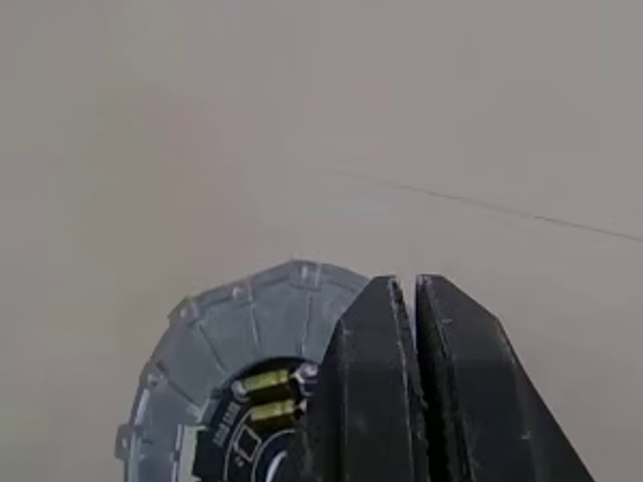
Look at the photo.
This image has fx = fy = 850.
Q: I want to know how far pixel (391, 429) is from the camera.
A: Roughly 0.073 meters from the viewpoint.
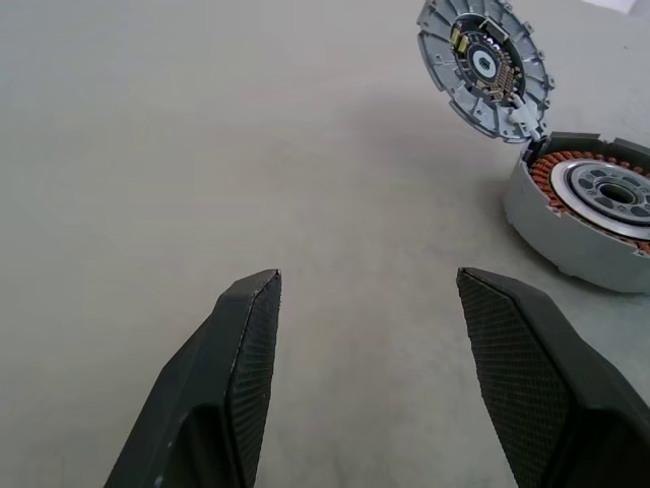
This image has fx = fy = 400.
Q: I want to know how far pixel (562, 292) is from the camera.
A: Roughly 0.172 meters from the viewpoint.
